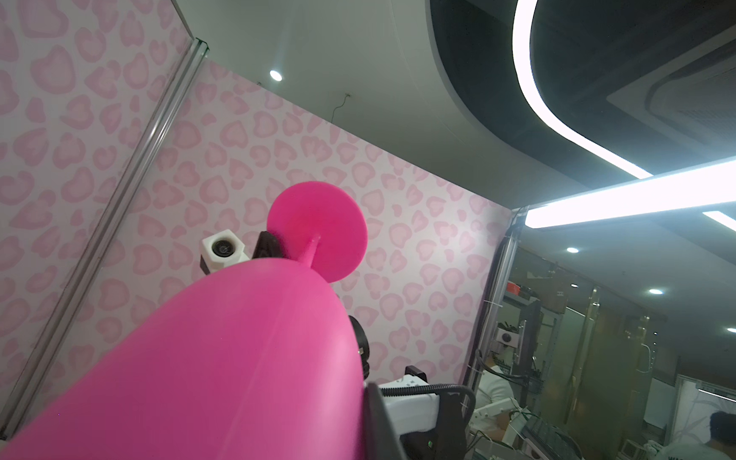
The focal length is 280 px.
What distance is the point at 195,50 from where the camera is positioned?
725 millimetres

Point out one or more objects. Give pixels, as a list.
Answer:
- bowl (243, 356)

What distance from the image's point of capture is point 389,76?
7.338 ft

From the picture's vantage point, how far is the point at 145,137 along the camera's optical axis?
0.68m

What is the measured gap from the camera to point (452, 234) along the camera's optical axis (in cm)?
88.8

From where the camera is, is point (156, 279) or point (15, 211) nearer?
point (15, 211)

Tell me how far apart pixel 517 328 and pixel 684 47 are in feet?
5.60

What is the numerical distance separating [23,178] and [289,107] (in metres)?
0.56

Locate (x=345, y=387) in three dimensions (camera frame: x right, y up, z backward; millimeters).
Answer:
(-6, -39, -74)

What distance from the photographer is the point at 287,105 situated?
806 millimetres

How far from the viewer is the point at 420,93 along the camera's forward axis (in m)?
2.30

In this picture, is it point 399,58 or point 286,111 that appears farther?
point 399,58

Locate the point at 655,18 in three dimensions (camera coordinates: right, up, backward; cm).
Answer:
(150.9, 103.7, -161.9)

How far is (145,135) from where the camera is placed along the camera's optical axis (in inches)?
26.63

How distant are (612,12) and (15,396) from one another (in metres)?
2.81

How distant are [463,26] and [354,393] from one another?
2.60 meters

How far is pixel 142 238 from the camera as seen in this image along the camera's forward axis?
68.2 cm

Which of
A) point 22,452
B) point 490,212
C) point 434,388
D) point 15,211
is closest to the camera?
point 22,452
